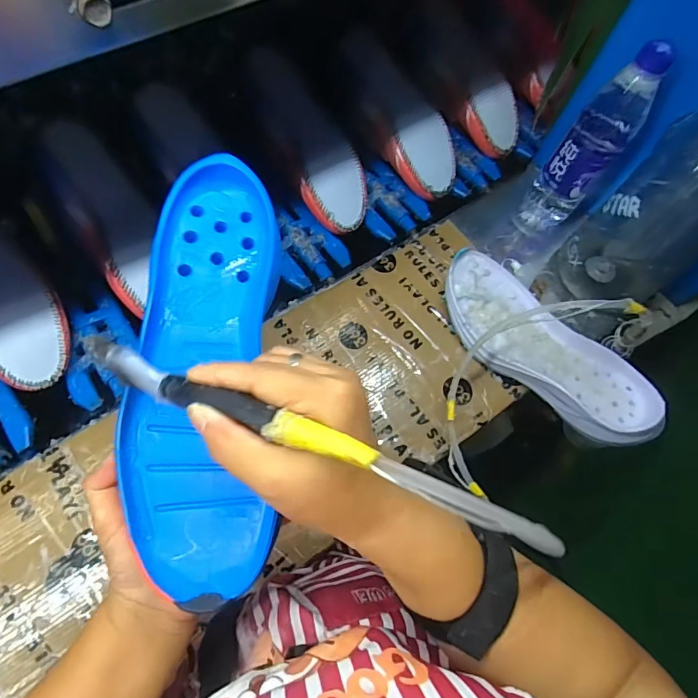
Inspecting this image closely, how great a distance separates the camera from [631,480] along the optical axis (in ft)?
5.333

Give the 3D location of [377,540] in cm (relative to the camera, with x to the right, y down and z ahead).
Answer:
(1.4, 9.4, 22.8)

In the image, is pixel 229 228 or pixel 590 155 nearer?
pixel 229 228

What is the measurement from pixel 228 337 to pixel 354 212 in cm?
38.2

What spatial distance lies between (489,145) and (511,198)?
117 millimetres

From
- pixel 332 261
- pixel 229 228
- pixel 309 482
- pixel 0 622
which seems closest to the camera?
pixel 309 482

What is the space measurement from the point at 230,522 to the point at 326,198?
450 millimetres

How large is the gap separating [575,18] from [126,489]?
2.404 ft

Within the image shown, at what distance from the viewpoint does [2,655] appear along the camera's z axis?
0.396m

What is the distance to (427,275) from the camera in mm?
582

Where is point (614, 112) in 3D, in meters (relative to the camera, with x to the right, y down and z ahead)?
(0.276, -0.246, 0.482)

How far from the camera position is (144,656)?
10.79 inches

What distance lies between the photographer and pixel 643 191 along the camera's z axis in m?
0.491

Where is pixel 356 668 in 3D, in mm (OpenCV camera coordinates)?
(4, 154, 224)

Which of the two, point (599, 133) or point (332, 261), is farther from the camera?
point (332, 261)

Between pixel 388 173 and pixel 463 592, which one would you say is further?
pixel 388 173

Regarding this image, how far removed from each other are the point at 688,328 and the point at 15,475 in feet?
5.732

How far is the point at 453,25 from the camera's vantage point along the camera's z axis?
2.186ft

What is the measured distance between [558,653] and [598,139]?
0.503 meters

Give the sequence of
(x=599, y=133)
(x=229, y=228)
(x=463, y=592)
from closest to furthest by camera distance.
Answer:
(x=463, y=592), (x=229, y=228), (x=599, y=133)

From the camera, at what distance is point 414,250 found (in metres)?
0.591

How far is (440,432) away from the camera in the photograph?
1.656 ft

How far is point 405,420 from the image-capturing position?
0.510 metres
